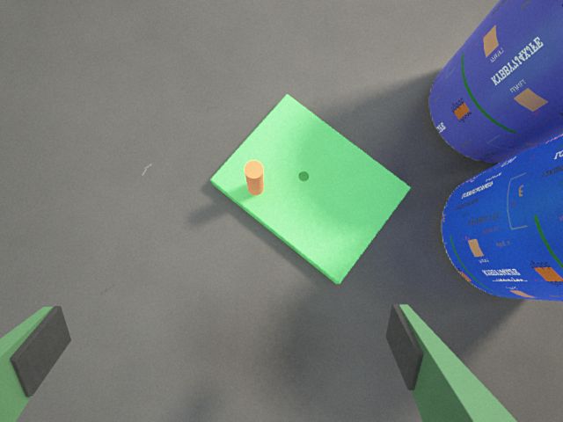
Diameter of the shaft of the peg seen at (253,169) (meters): 0.008
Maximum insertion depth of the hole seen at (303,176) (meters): 0.004
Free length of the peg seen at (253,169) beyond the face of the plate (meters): 0.029
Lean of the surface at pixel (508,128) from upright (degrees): 0
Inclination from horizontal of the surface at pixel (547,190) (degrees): 90
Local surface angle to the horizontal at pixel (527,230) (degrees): 90
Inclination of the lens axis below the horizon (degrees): 78
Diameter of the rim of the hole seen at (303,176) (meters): 0.005
